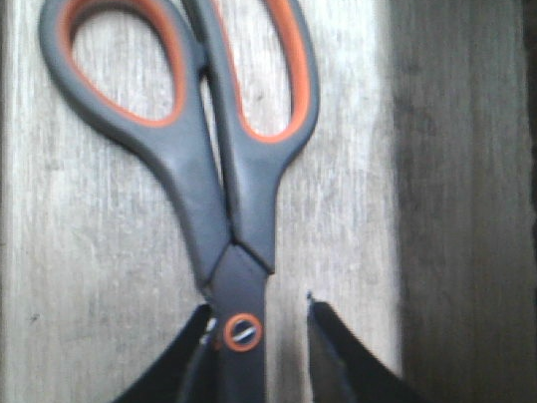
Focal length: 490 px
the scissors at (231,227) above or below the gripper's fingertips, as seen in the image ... above
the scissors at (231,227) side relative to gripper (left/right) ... left
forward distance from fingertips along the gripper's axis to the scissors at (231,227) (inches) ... 1.3
